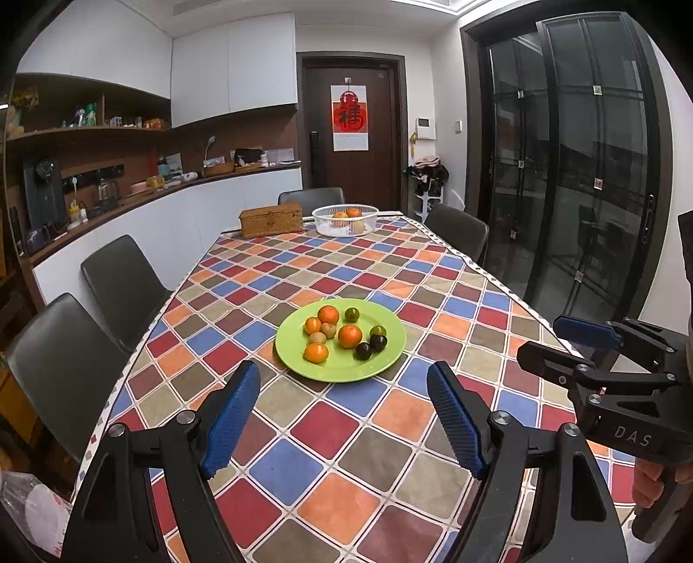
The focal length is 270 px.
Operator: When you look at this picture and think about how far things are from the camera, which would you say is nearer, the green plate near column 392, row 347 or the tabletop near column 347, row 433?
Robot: The tabletop is the nearer one.
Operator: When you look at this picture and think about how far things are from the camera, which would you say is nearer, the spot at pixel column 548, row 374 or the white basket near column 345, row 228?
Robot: The spot at pixel column 548, row 374 is the nearer one.
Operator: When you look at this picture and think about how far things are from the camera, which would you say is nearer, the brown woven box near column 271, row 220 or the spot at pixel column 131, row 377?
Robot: The spot at pixel column 131, row 377 is the nearer one.
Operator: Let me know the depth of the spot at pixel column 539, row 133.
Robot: Looks like 105.6 cm.
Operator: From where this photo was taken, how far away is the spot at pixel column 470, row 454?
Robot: The depth is 7.1 cm.
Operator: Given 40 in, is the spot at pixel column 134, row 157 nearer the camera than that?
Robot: no
